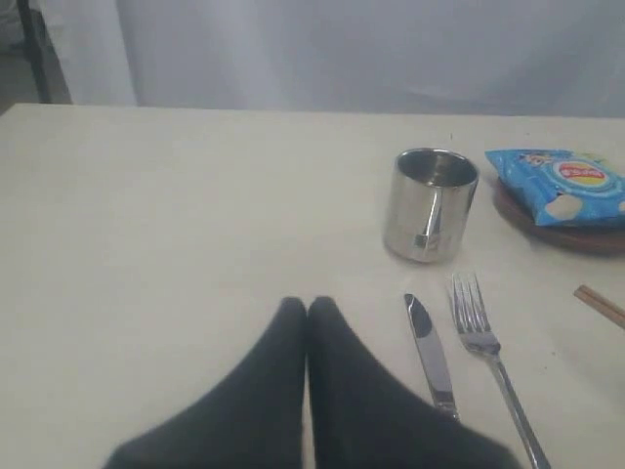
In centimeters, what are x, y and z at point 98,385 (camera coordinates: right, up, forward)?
(-13.0, -10.5, 29.6)

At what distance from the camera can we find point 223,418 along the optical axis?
0.208ft

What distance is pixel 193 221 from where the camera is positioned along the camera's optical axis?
0.44 metres

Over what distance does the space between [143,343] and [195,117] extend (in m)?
0.37

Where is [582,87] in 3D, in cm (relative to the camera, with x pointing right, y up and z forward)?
(50.7, 23.5, 90.8)

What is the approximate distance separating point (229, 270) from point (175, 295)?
4.8cm

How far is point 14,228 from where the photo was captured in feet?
1.36

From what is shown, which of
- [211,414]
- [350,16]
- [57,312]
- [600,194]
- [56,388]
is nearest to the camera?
[211,414]

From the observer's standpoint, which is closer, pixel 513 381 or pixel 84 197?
pixel 513 381

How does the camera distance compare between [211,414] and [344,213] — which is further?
[344,213]

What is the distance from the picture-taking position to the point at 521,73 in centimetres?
89.5

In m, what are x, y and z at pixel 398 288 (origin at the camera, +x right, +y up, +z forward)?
(0.070, -0.060, 0.385)

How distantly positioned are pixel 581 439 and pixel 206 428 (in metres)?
0.31

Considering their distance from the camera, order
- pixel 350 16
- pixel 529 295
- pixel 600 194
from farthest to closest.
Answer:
pixel 350 16 > pixel 600 194 > pixel 529 295

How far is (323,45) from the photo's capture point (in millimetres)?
847

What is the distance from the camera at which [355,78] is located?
0.88m

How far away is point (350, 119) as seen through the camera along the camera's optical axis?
66.0cm

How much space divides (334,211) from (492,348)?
193mm

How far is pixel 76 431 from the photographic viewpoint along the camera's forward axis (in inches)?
10.67

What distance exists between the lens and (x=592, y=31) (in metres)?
0.85

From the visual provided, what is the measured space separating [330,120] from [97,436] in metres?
0.48

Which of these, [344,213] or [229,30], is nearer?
[344,213]

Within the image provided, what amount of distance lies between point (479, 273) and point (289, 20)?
58.5 cm
